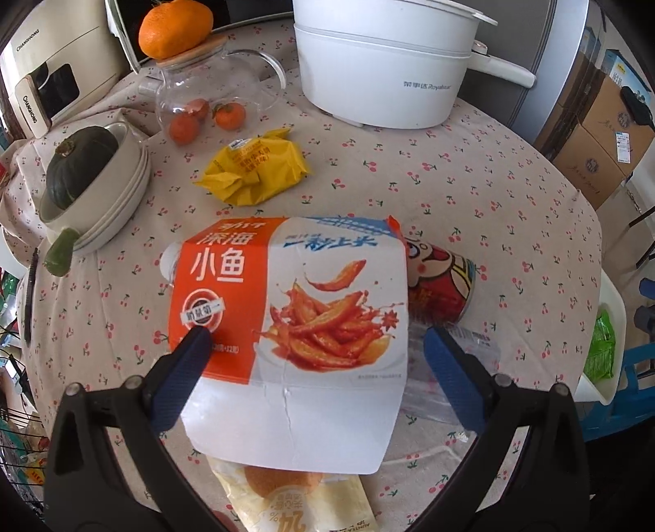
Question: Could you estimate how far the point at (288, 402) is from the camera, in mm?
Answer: 103

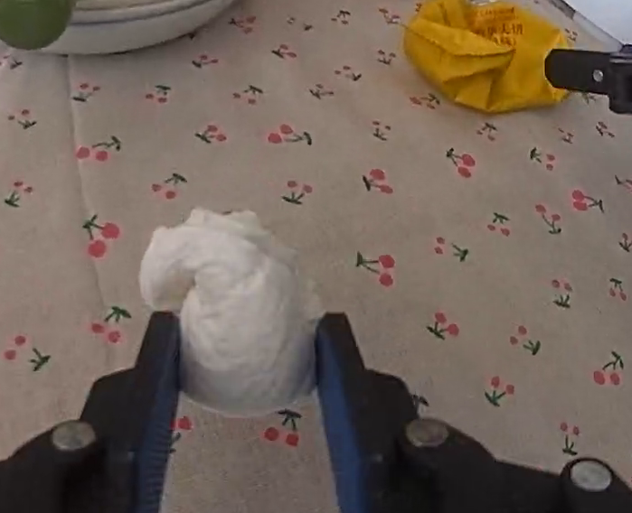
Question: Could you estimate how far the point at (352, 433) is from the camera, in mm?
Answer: 84

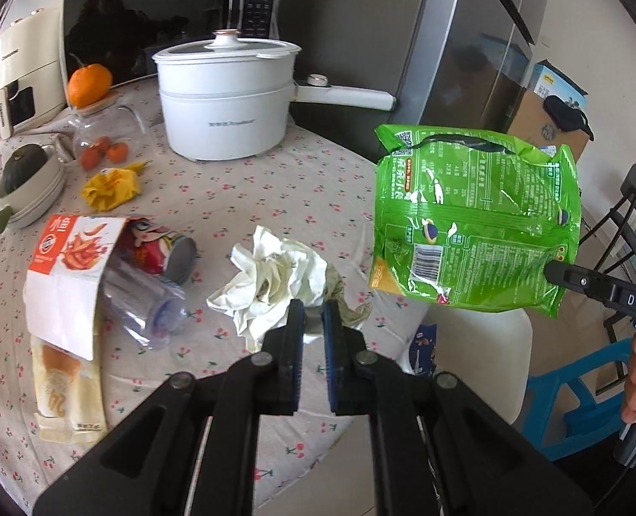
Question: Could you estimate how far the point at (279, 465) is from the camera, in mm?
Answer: 153

